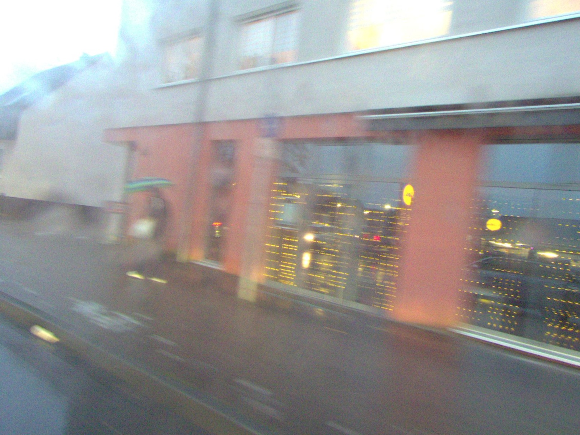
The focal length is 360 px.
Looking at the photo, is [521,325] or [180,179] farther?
[180,179]

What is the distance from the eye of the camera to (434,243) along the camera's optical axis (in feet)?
17.8

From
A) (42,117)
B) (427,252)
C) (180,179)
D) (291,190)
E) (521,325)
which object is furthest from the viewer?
(42,117)

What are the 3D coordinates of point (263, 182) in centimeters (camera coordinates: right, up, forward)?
(-43, 55, 591)

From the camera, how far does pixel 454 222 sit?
526 cm

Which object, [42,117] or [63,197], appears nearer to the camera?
[42,117]

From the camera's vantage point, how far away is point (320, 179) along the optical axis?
22.7 feet

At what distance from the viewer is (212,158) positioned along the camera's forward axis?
878cm

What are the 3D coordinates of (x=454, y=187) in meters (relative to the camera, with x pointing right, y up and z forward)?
(2.49, 0.43, 5.32)

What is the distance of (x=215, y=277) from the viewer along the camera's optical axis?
773 cm

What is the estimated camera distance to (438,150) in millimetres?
5520

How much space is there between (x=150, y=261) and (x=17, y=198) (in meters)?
14.4

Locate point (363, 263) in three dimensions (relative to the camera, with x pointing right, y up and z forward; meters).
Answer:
(1.34, -0.80, 6.41)

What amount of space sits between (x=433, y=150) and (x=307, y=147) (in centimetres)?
268

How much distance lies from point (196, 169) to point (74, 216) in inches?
560

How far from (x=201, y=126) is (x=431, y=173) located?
18.5 feet

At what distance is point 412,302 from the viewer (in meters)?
5.51

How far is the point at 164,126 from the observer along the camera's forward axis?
987 cm

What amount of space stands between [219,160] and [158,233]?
2952 mm

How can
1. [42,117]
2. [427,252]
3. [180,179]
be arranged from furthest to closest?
[42,117], [180,179], [427,252]

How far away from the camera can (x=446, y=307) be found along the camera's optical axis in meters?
5.21

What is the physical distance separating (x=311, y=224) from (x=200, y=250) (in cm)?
317

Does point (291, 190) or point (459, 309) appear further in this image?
point (291, 190)
